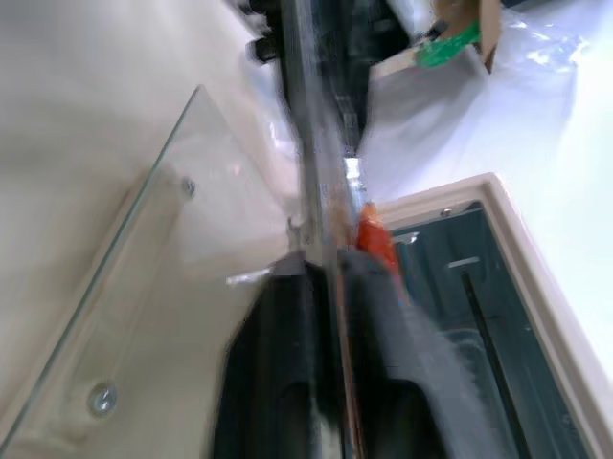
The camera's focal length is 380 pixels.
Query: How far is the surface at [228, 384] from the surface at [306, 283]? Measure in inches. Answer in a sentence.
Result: The estimated distance from the surface at [306, 283] to the surface at [228, 384] is 0.9 in.
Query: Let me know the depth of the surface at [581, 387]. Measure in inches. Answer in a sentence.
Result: From the look of it, the surface at [581, 387] is 7.0 in from the camera.
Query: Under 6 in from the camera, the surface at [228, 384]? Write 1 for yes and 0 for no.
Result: 1
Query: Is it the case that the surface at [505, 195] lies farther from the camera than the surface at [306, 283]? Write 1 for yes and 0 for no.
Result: 1
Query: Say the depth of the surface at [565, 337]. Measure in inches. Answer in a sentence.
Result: From the viewpoint of this photo, the surface at [565, 337] is 7.6 in away.
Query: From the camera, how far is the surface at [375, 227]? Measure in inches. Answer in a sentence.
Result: The distance from the camera to the surface at [375, 227] is 5.8 in.
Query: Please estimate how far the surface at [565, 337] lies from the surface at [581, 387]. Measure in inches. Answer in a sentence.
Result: The Euclidean distance from the surface at [565, 337] to the surface at [581, 387] measures 1.0 in.
